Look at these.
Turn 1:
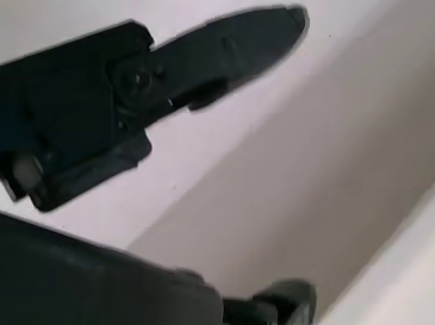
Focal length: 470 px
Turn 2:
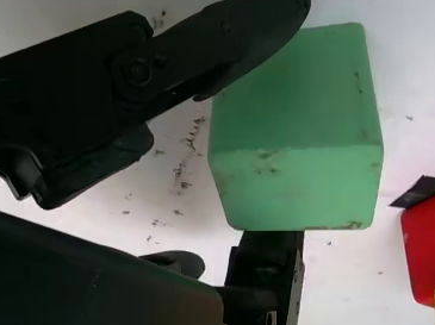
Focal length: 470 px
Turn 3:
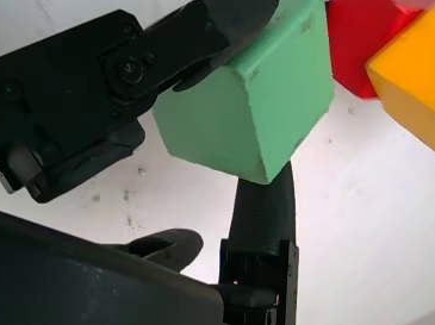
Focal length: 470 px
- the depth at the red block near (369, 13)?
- 22.8 centimeters.
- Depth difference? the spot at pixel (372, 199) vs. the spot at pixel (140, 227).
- 12.0 centimeters.
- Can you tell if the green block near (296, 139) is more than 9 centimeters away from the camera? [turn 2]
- Yep.
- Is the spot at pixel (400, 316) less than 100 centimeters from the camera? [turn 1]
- Yep.
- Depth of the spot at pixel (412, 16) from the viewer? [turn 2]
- 14.5 centimeters.
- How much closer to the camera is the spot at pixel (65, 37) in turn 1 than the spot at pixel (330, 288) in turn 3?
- 17.6 centimeters.
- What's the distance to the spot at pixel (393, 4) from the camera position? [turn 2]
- 14.2 centimeters.
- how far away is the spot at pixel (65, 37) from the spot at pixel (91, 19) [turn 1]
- 2.4 centimeters.
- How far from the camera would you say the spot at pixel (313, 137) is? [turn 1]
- 73.5 centimeters.
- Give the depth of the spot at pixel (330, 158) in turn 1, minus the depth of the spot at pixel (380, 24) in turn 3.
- 50.4 centimeters.
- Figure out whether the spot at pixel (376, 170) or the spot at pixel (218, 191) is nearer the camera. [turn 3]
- The spot at pixel (218, 191).
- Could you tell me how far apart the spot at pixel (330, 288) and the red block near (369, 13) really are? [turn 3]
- 35.4 centimeters.
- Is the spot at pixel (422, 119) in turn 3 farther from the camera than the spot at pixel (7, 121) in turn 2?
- Yep.
